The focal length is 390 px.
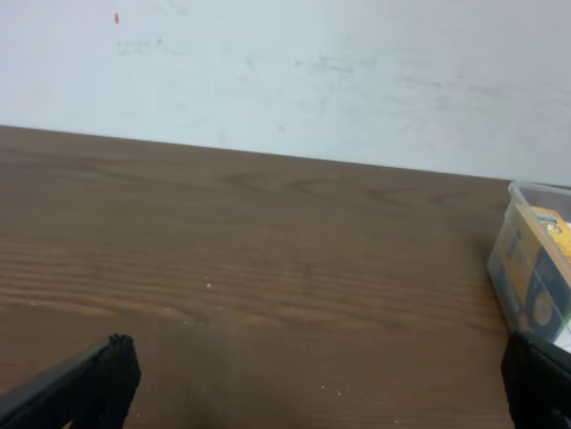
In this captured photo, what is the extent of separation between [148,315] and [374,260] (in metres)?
0.227

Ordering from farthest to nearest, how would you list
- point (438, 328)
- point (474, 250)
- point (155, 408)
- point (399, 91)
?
1. point (399, 91)
2. point (474, 250)
3. point (438, 328)
4. point (155, 408)

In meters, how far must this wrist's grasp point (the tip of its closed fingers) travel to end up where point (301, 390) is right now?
0.199

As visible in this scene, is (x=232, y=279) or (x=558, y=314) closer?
(x=558, y=314)

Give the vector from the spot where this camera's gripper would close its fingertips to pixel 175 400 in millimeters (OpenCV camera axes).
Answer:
(-78, 89, 163)

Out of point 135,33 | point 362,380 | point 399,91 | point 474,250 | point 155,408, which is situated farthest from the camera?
point 399,91

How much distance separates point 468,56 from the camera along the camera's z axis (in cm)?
53.2

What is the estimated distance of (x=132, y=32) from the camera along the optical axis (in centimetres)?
51.9

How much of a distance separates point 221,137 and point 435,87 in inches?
12.94

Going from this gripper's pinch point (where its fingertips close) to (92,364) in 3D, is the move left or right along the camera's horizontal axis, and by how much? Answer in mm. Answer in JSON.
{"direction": "left", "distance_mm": 46}

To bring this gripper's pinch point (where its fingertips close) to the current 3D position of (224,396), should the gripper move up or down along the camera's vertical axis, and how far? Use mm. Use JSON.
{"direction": "down", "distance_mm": 89}

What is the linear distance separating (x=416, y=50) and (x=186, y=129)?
353 mm

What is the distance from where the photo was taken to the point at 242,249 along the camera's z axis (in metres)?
0.401

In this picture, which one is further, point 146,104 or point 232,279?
point 146,104

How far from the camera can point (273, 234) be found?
0.429 metres

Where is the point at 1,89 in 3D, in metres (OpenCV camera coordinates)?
(-0.395, -0.174, 0.561)

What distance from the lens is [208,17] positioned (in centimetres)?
50.8

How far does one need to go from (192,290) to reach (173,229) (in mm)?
96

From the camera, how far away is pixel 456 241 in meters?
0.458

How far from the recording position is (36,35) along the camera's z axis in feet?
1.712

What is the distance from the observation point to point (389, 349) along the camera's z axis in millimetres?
309

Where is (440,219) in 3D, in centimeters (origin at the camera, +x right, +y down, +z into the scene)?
(20.6, 0.7, 49.9)

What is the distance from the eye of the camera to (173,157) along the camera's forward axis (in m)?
0.560

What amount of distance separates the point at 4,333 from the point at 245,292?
178mm

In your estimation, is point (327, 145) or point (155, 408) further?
point (327, 145)

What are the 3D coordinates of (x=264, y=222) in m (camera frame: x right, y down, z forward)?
(-0.023, 0.009, 0.448)

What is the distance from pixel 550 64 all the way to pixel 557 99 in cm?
5.8
